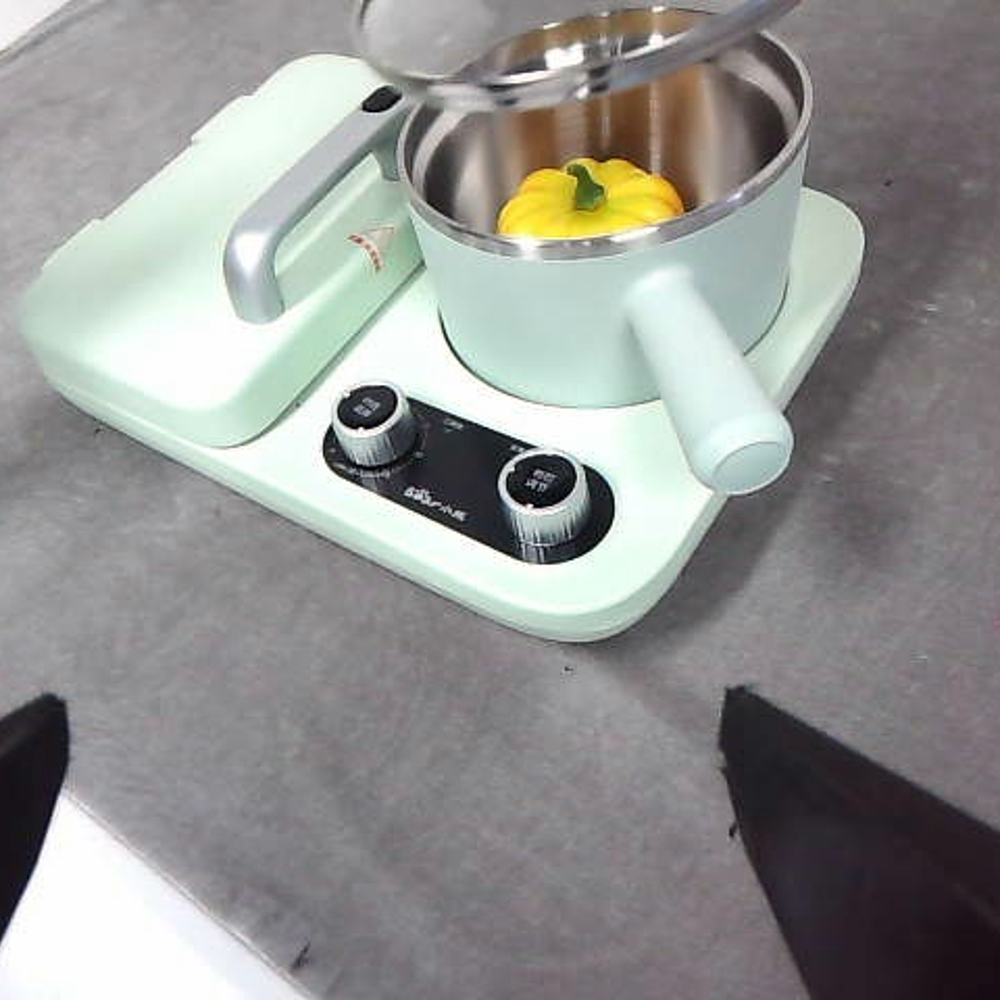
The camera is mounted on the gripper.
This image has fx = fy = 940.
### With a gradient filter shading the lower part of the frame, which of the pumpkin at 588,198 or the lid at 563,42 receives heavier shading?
the pumpkin

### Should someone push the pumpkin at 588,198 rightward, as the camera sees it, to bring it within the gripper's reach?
no

